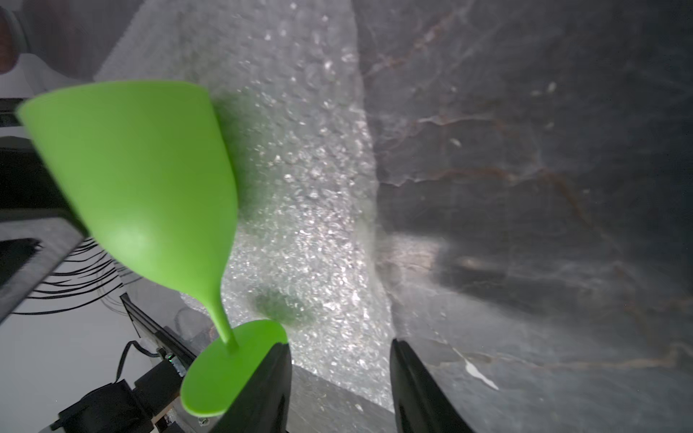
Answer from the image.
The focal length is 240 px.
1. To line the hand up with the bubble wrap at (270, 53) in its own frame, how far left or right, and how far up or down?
Left by 4cm, up by 10cm.
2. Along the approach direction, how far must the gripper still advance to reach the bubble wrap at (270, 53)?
8cm.
